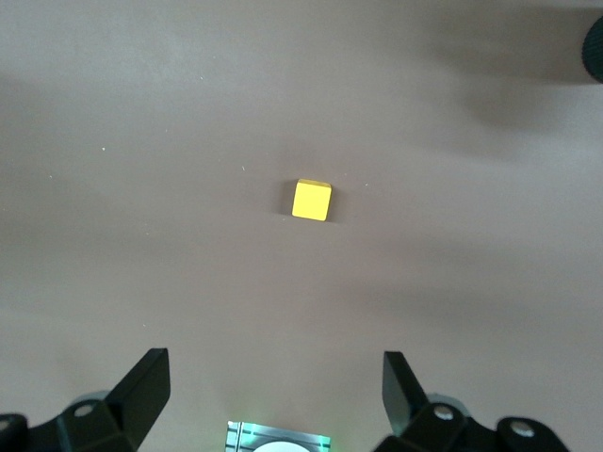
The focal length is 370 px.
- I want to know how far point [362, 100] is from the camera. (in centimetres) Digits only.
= 53.4
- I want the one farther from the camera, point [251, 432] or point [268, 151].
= point [251, 432]
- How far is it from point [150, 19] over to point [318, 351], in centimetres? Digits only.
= 58.7
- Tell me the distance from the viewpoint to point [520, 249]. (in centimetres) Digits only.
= 58.2
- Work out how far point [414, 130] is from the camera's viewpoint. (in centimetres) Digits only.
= 54.2
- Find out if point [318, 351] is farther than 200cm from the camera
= No
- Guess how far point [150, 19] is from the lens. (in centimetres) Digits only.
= 51.5
